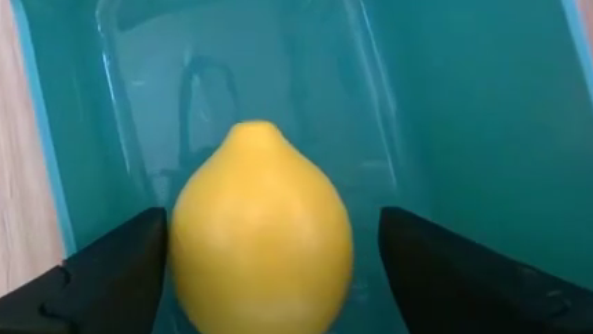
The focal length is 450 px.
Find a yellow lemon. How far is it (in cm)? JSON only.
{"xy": [261, 251], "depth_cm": 8.9}
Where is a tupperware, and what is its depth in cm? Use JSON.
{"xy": [454, 65], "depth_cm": 10.8}
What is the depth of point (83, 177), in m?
0.105
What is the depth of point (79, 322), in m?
0.061
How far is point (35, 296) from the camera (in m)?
0.064
